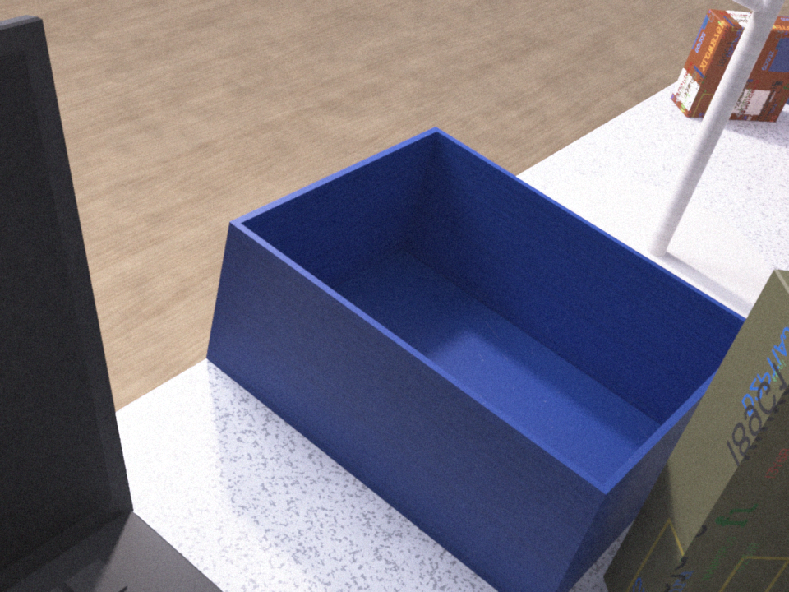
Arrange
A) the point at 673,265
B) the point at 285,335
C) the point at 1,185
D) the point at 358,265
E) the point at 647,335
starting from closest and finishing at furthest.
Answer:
1. the point at 1,185
2. the point at 285,335
3. the point at 647,335
4. the point at 358,265
5. the point at 673,265

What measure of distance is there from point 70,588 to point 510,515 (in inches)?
6.66

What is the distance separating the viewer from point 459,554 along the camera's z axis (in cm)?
47.9

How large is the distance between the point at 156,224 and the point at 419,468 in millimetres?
1374

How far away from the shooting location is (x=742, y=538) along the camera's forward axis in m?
0.425

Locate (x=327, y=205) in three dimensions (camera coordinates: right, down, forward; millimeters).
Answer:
(-32, -43, 543)

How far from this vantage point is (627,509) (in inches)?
19.07

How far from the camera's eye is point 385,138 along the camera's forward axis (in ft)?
7.023

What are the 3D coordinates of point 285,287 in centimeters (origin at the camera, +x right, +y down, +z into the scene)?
(-4.6, -0.4, 48.3)

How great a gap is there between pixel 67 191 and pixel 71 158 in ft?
5.070

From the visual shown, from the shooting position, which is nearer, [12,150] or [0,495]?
[12,150]

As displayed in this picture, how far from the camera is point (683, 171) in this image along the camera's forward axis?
0.640m

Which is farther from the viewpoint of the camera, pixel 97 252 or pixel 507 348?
pixel 97 252

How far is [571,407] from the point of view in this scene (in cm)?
56.8

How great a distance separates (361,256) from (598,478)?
170mm

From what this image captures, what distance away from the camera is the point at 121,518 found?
17.44 inches

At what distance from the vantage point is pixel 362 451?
0.493m
